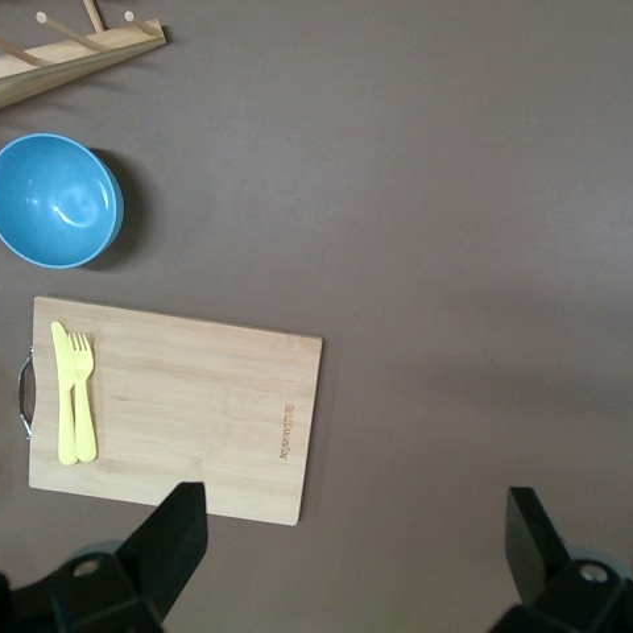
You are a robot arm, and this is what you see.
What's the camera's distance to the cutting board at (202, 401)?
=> 59.9 centimeters
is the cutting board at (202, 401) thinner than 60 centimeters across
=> yes
